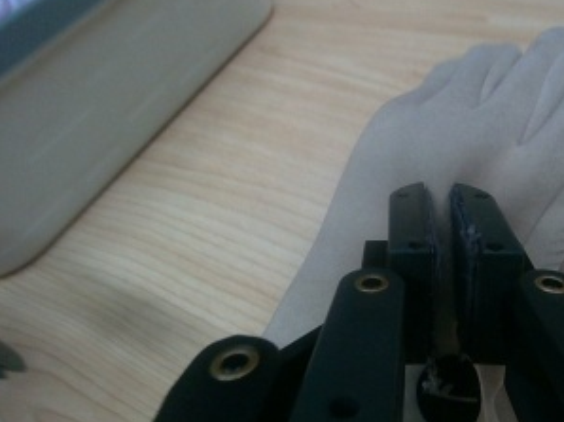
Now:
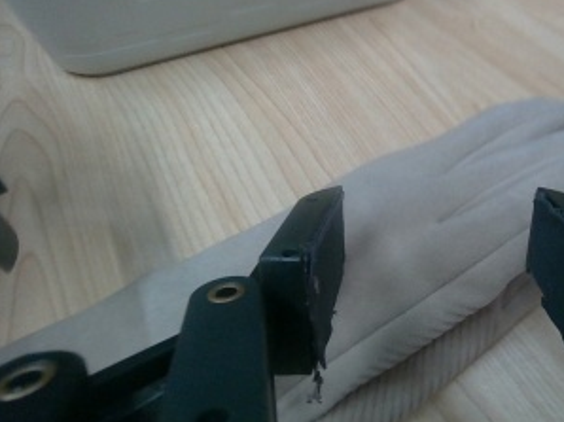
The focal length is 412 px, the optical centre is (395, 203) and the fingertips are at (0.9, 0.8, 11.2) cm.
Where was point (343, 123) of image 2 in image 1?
[315, 158]
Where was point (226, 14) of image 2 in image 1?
[123, 122]
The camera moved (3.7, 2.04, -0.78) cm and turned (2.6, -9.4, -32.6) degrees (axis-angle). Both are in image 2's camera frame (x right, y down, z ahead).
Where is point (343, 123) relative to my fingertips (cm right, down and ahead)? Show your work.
Same point in image 1: (315, 158)
Lens distortion: small
Corrected for the turn = (315, 158) rotated by (-2.6, 9.4, 32.6) degrees = (411, 160)
Disparity in x = 411 - 343 = 68 px
Pixels from centre = 411 - 395 = 16 px
Depth = (focal length · move right - pixels from centre · move ahead) / disparity = (412 · 3.7 - 16 · (-0.78)) / 68 = (1524.4 - (-12.48)) / 68 = 1536.88 / 68 = 22.6 cm
Right of the camera = (x - centre x) · depth / focal length = (343 - 395) · 22.6 / 412 = -2.9 cm
Down from the camera = (y - centre y) · depth / focal length = (123 - 203) · 22.6 / 412 = -4.4 cm
From the fingertips = (right, down, depth) - fingertips = (-2.9, -4.4, 22.6) - (0.9, 0.8, 11.2) = (-3.8, -5.2, 11.4) cm
Between the fingers? no
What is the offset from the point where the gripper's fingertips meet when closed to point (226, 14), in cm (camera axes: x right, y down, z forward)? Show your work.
Same point in image 1: (123, 122)
Lens distortion: small
Corrected for the turn = (123, 122) rotated by (-2.6, 9.4, 32.6) degrees = (282, 42)
Disparity in x = 282 - 226 = 56 px
Pixels from centre = 282 - 395 = -113 px
Depth = (focal length · move right - pixels from centre · move ahead) / disparity = (412 · 3.7 - (-113) · (-0.78)) / 56 = (1524.4 - 88.14) / 56 = 1436.26 / 56 = 25.6 cm
Right of the camera ≈ -10.6 cm
Down from the camera ≈ -11.8 cm
From the fingertips = (right, down, depth) - fingertips = (-10.6, -11.8, 25.6) - (0.9, 0.8, 11.2) = (-11.5, -12.6, 14.4) cm
Between the fingers? no
